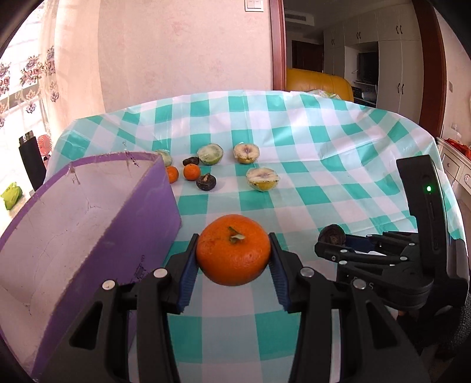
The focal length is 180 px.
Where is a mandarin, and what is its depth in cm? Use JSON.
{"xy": [232, 250], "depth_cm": 9.1}
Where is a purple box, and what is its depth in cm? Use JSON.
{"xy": [88, 223], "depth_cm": 27.3}
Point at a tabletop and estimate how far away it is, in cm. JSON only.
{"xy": [323, 141], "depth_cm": 46.0}
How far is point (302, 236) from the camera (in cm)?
24.8
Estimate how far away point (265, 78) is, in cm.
74.8
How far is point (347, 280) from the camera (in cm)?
10.7
